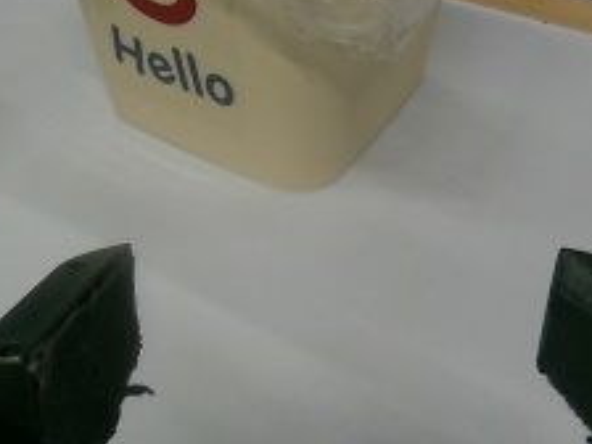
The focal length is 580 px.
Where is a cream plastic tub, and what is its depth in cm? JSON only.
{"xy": [260, 96], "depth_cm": 23.6}
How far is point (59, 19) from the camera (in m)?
0.388
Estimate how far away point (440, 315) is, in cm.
23.2
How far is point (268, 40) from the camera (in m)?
0.215
